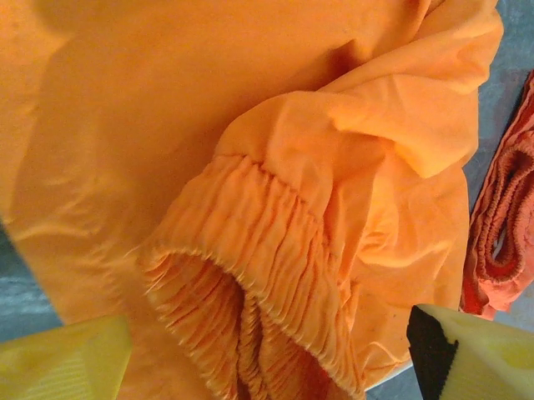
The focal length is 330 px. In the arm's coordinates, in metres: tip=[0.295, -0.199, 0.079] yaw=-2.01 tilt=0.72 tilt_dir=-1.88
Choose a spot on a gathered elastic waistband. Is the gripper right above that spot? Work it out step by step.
Gathered elastic waistband: at (250, 250)
Where the gripper would land: (258, 315)
Error right in the image: about 0.003 m
Error up in the image: about 0.018 m
Image right, in the arm's axes = (cos(yaw), sin(yaw)) = (cos(-2.01), sin(-2.01)) = (-0.425, -0.905)
Image up, in the arm's axes = (-sin(yaw), cos(yaw)) = (0.905, -0.425)
Move = error right * image right + error up * image up = 0.003 * (-0.425, -0.905) + 0.018 * (0.905, -0.425) = (0.015, -0.010) m
New position = tip + move = (0.295, -0.199) + (0.015, -0.010) = (0.310, -0.209) m
Distance to move = sqrt(0.015^2 + (-0.010)^2) = 0.018 m
Lined up (within 0.02 m)? 0.018 < 0.02, so yes
